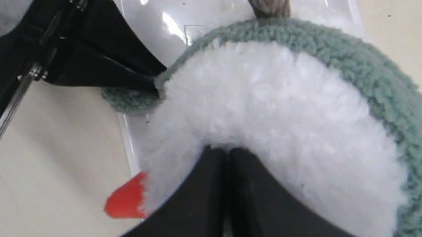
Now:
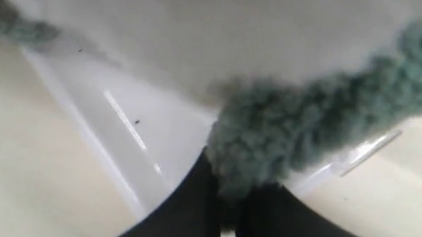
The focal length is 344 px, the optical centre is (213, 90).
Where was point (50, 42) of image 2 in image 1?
[131, 117]
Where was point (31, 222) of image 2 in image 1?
[76, 229]
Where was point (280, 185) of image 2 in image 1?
on the gripper
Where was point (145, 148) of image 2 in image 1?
hidden
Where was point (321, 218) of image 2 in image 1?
on the gripper
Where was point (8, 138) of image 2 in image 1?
[81, 169]
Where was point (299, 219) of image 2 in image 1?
on the gripper
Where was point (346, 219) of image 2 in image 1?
out of view
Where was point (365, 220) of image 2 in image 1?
out of view
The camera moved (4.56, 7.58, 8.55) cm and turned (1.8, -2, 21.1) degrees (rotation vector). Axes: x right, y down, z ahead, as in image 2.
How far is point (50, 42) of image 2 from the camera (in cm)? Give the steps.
Same point in image 1: (131, 117)
Lens distortion: small
Without the rotation = (131, 117) rotated by (-1.8, 2, -21.1) degrees = (160, 153)
Disparity in y = 153 - 42 = 111 px
Pixels from centre = 153 - 90 = 63 px
Depth = (focal length * move down - pixels from centre * move ahead) / disparity = (344 * 7.58 - 63 * 8.55) / 111 = (2607.52 - 538.65) / 111 = 2068.87 / 111 = 18.6 cm
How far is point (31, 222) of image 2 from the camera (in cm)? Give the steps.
Same point in image 1: (76, 229)
Lens distortion: small
Without the rotation = (76, 229) rotated by (-1.8, 2, -21.1) degrees = (149, 278)
Disparity in x = 149 - 31 = 118 px
Pixels from centre = 149 - 213 = -64 px
Depth = (focal length * move right - pixels from centre * move ahead) / disparity = (344 * 4.56 - (-64) * 8.55) / 118 = (1568.64 - (-547.2)) / 118 = 2115.84 / 118 = 17.9 cm
